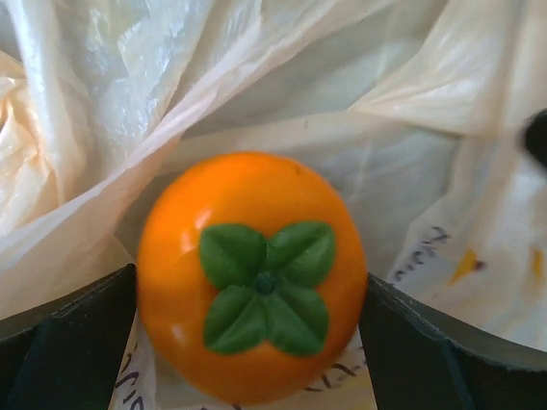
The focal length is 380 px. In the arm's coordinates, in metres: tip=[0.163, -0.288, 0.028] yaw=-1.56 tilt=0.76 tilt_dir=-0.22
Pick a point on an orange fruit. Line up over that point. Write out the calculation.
Orange fruit: at (250, 274)
Going straight down, the gripper lands at: (245, 278)
Offset right in the image ≈ -0.005 m
Offset up in the image ≈ 0.012 m
Image right, in the arm's axes = (cos(yaw), sin(yaw)) = (cos(-1.56), sin(-1.56)) = (0.011, -1.000)
Image up, in the arm's axes = (-sin(yaw), cos(yaw)) = (1.000, 0.011)
Move = offset right × image right + offset up × image up = -0.005 × (0.011, -1.000) + 0.012 × (1.000, 0.011) = (0.012, 0.005) m
New position = tip + move = (0.163, -0.288) + (0.012, 0.005) = (0.175, -0.283) m
Distance to move = √(0.012² + 0.005²) = 0.013 m
Lined up to begin with (within 0.02 m)? 0.013 < 0.02, so yes
